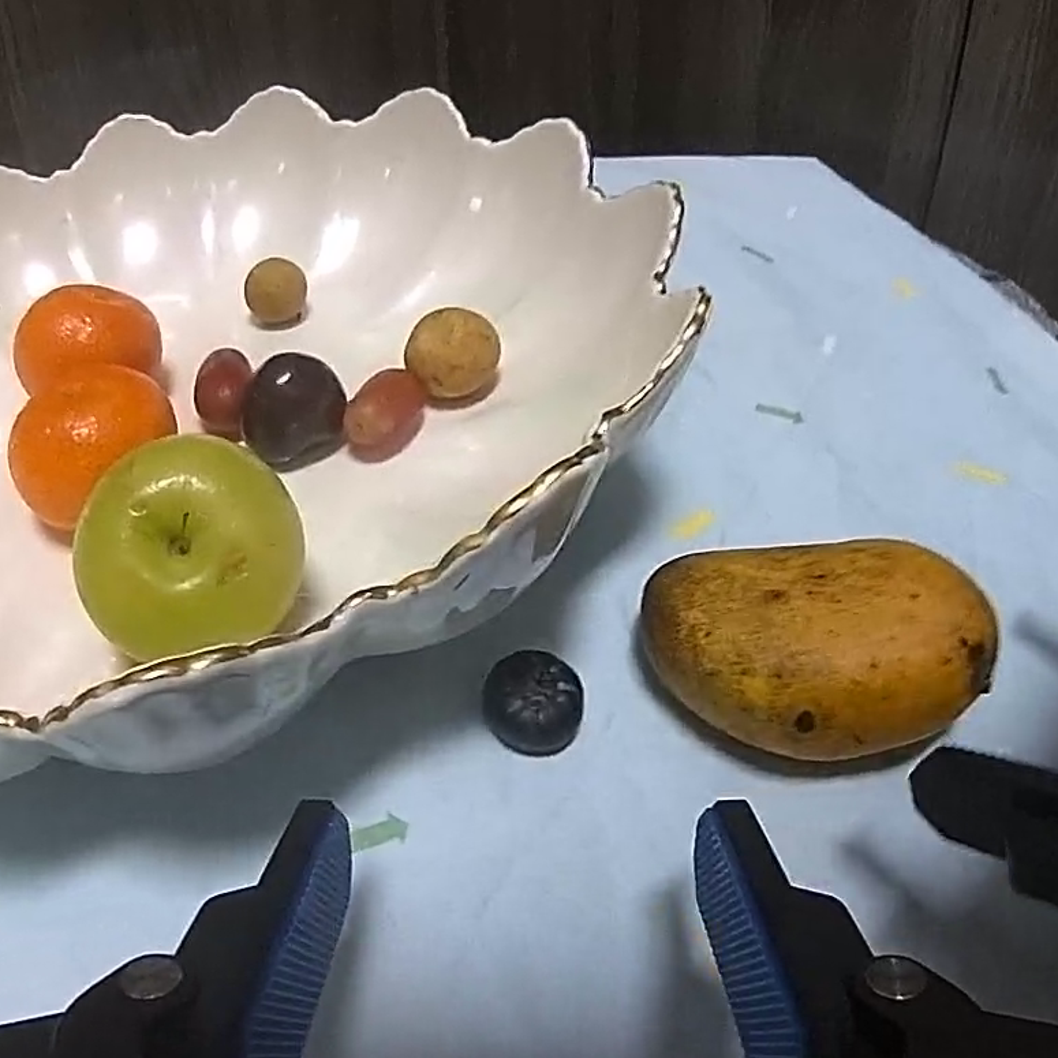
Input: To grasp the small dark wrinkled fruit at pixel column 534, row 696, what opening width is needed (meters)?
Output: Looks like 0.020 m.
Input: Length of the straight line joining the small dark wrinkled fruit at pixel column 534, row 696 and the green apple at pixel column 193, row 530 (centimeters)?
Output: Close to 7.4 cm.
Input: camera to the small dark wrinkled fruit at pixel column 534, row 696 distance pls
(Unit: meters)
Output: Roughly 0.167 m from the viewpoint.
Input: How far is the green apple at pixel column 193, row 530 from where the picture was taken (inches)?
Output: About 5.8 in from the camera.
